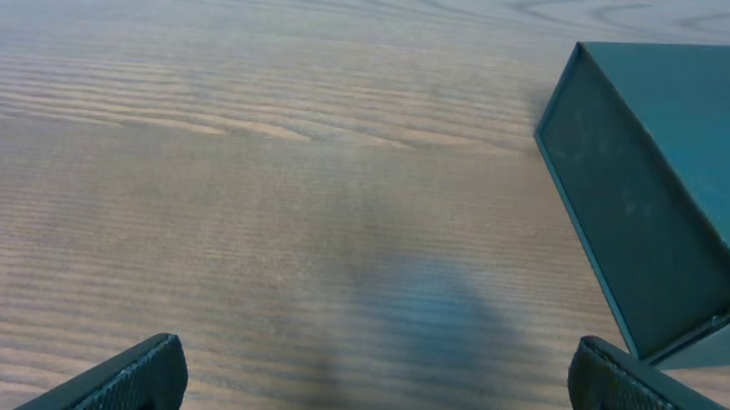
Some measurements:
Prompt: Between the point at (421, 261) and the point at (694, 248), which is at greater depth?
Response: the point at (421, 261)

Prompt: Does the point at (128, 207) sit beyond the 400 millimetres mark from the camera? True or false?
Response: false

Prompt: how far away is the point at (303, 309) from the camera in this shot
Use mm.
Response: approx. 226 millimetres

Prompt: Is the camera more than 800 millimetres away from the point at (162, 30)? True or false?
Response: false

